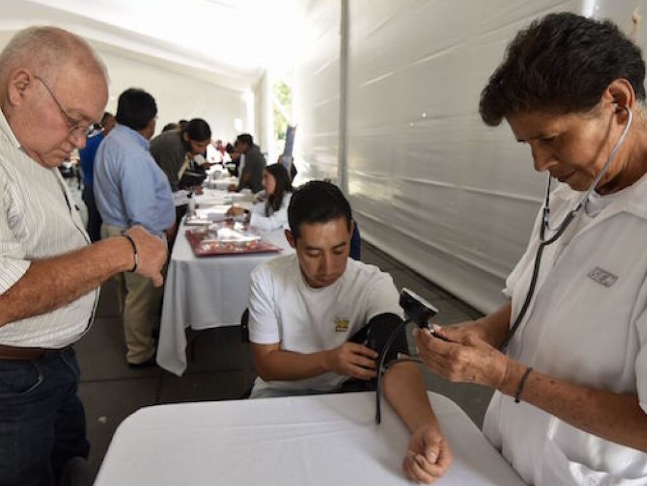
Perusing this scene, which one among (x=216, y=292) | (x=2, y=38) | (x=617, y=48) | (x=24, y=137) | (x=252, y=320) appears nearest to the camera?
(x=617, y=48)

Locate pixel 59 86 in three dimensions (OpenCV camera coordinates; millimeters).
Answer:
(-608, -357, 1069)

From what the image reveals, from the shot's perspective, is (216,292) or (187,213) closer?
(216,292)

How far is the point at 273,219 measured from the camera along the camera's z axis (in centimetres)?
330

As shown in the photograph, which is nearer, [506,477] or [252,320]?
[506,477]

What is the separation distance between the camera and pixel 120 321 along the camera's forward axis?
3.66 m

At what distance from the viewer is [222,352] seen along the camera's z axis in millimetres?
3151

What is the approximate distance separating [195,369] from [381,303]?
1.84m

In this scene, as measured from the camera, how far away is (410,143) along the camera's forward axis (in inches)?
172

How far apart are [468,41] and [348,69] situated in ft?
9.91

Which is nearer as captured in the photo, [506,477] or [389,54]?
[506,477]

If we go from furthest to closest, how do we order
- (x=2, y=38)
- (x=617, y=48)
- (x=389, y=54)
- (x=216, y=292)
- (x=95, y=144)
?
(x=2, y=38) → (x=389, y=54) → (x=95, y=144) → (x=216, y=292) → (x=617, y=48)

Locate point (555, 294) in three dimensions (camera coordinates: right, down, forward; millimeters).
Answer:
(435, 98, 899)

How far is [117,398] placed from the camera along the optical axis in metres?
2.53

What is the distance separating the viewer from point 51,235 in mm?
1145

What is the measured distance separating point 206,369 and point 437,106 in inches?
105

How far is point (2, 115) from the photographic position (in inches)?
42.7

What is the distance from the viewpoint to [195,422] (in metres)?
0.99

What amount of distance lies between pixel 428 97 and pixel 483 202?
3.84ft

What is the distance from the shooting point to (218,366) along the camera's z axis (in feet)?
9.69

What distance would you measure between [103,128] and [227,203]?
4.44 feet

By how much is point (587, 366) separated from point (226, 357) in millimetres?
2583

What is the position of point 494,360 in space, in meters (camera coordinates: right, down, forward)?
(0.29, 0.20, 0.81)
